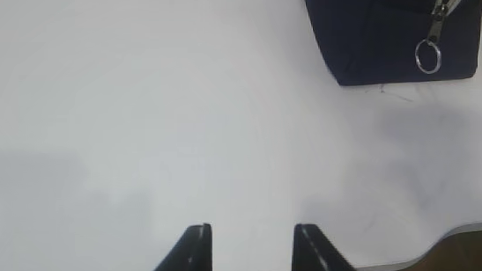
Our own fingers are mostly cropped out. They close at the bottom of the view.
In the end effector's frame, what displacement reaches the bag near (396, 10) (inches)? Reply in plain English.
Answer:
That's 4.8 inches right, 1.9 inches up and 11.1 inches forward.
